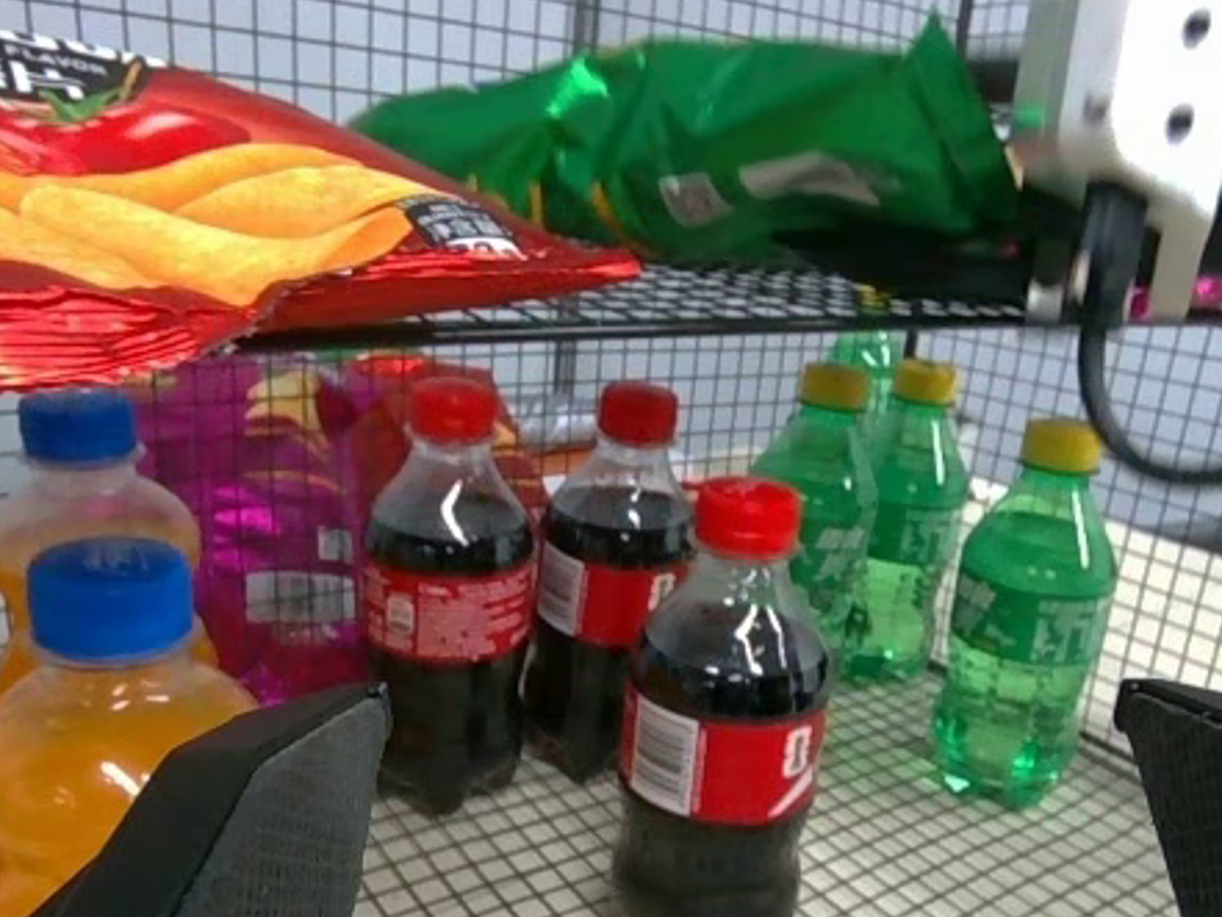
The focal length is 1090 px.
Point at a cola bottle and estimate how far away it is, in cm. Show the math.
Pixel: (727, 685)
Endpoints: (624, 723), (819, 745)
Apparent size = √((819 − 624)² + (745 − 723)²) = 196 px
Real size ≈ 5.9 cm
Distance from the camera = focal length × real size / apparent size = 1090 × 5.9 / 196 = 32.8 cm
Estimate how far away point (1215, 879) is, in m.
0.09
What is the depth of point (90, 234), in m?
0.17
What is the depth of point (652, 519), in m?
0.41
